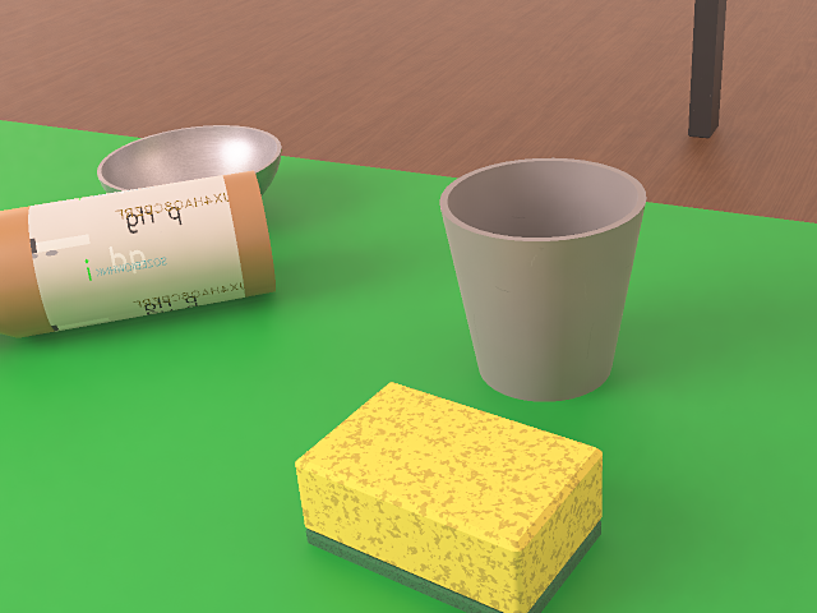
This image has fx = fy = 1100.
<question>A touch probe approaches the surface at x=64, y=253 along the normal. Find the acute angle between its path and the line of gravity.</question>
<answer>56°.</answer>
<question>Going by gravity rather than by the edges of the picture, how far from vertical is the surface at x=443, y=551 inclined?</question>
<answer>0°.</answer>
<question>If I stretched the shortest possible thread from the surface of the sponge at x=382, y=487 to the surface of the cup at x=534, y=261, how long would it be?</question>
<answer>50 millimetres.</answer>
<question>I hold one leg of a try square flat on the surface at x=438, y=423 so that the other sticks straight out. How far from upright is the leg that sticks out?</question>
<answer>0°.</answer>
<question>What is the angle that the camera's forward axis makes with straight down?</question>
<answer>61°.</answer>
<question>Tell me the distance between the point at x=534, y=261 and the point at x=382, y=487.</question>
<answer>106 millimetres.</answer>
